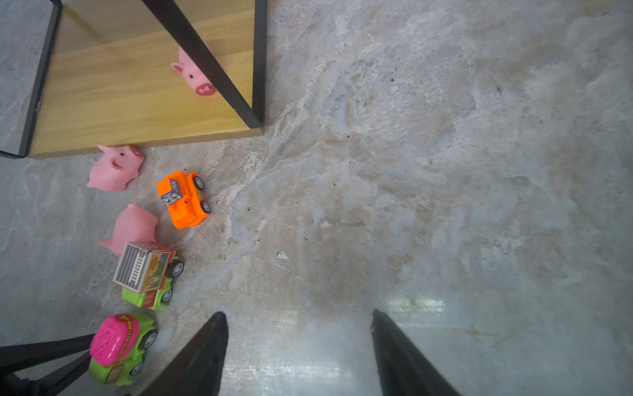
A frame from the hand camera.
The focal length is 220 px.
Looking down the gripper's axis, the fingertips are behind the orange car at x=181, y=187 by 11.0 cm.
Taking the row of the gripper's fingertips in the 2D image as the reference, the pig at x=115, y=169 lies above it.
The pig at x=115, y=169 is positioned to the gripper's left.
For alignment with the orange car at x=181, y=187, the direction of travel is left.
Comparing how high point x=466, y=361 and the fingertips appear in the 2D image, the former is lower.
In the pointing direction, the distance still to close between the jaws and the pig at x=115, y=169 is 13.4 cm.
